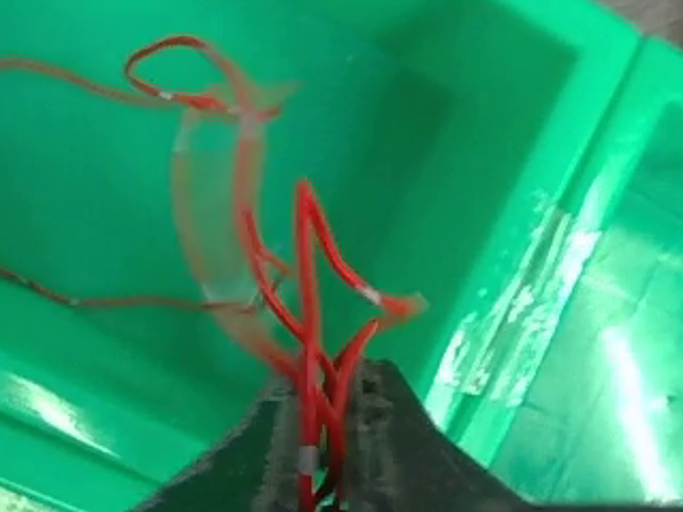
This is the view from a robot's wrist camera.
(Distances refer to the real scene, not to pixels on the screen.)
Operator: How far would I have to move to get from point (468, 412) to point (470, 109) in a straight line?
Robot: Roughly 8.1 centimeters
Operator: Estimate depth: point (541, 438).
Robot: Roughly 26.7 centimeters
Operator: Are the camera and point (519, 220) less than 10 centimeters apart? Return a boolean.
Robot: False
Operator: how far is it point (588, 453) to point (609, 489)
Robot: Roughly 1.4 centimeters
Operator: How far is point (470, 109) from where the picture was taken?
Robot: Roughly 22.7 centimeters
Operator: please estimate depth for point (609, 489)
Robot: Roughly 27.3 centimeters
